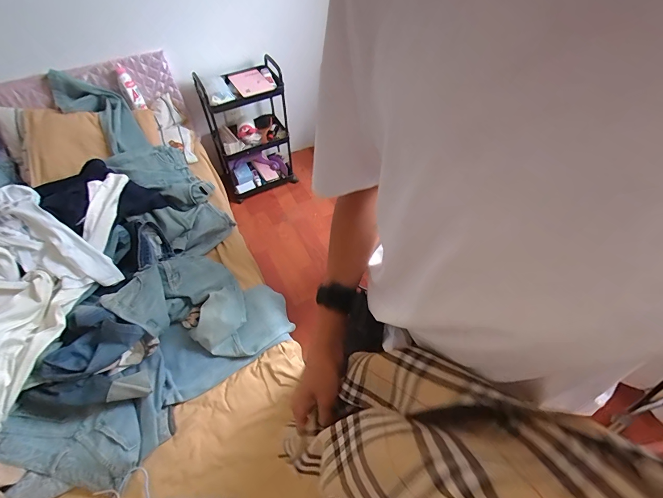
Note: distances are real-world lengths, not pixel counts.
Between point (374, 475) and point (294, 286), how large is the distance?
127.9 cm

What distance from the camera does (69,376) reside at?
840mm

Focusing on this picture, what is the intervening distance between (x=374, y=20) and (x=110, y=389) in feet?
3.22

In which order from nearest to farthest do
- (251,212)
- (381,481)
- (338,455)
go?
(381,481)
(338,455)
(251,212)

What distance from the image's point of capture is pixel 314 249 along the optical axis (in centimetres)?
169.8

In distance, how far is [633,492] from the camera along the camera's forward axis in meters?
0.20

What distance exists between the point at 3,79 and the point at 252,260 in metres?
1.06

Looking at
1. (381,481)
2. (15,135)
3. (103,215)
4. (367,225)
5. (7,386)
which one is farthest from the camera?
(15,135)

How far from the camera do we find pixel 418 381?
13.74 inches

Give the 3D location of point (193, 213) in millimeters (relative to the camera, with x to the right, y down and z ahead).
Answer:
(-522, -135, 1273)

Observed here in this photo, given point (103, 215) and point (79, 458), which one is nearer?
point (79, 458)

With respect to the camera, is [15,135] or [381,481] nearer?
[381,481]

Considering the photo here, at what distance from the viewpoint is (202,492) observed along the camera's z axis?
79.0 cm

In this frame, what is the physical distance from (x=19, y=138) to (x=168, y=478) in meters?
1.38

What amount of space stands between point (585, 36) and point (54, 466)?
3.861 ft

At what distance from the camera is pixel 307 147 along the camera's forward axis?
83.62 inches

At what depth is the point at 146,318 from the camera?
0.93 metres

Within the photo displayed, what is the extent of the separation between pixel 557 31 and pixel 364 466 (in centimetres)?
34.7

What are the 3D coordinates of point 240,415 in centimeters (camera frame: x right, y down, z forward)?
(-24.4, 44.5, 89.8)

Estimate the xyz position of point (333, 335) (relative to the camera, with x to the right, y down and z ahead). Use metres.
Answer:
(0.002, 0.115, 0.447)

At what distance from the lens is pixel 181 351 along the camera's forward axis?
99.9cm

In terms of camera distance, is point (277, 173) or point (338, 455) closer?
point (338, 455)

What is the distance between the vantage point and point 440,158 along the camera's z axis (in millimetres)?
226
